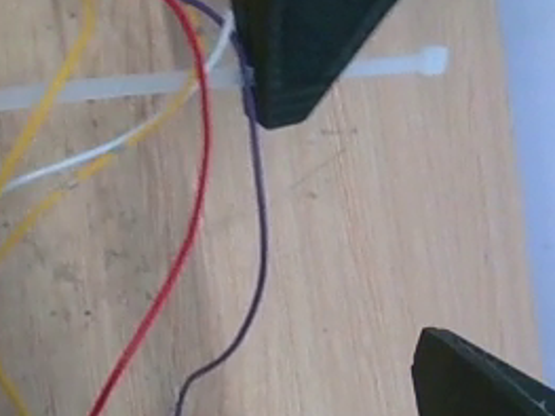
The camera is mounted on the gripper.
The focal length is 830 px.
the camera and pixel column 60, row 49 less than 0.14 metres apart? no
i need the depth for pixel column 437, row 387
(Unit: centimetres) 14.1 centimetres
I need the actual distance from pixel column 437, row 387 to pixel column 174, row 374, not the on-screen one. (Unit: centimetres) 13.0 centimetres
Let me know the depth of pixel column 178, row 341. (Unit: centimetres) 25.8 centimetres
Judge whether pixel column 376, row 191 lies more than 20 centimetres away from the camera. yes
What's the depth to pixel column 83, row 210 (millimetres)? 227 millimetres
